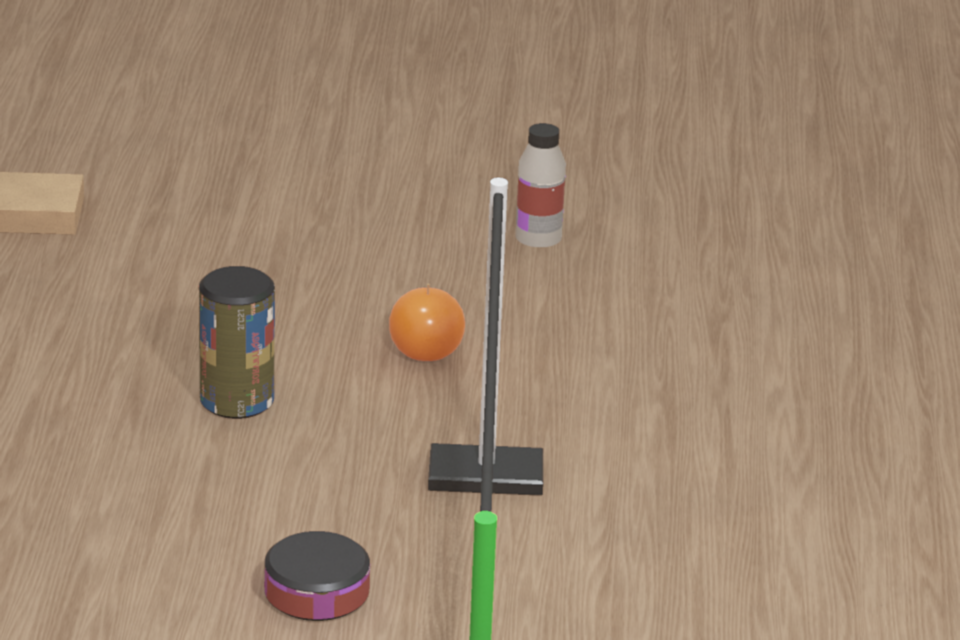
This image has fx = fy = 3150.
Guess how far the point at <218, 299> is from the lens.
=> about 2.72 m
Check whether the bottle near <541, 188> lies at a greater depth than the can near <317, 575>.
=> yes
What's the distance to the point at <5, 188> from the camera position?
=> about 3.08 m
Tell me the distance from the camera to the point at <449, 190>.
=> about 3.17 m
Which would the camera see as farther away: the point at <234, 536> or the point at <178, 198>?
=> the point at <178, 198>
